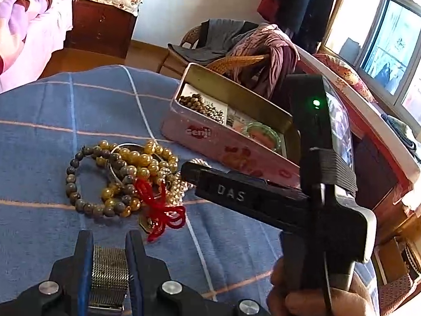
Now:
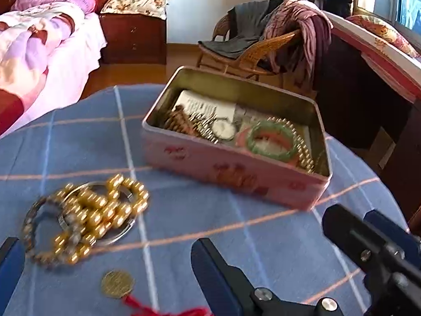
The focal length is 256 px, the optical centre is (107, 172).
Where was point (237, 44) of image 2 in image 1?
[204, 54]
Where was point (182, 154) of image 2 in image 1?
[203, 134]
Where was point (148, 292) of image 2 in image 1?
[192, 243]
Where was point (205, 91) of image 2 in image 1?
[204, 88]
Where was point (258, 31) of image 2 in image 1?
[227, 47]
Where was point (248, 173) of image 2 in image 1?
[251, 158]
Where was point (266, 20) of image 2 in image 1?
[237, 39]
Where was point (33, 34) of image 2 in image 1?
[17, 1]
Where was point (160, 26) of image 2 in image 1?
[129, 22]
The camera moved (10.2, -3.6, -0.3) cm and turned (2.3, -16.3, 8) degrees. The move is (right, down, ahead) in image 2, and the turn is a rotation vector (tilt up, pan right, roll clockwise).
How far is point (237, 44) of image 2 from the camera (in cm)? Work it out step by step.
Same point in image 1: (204, 54)
Lens distortion: too large to triangulate
Depth by eye ≈ 107.8 cm
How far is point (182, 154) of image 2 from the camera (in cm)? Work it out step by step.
Same point in image 1: (203, 134)
Lens distortion: too large to triangulate
Depth by eye ≈ 23.8 cm
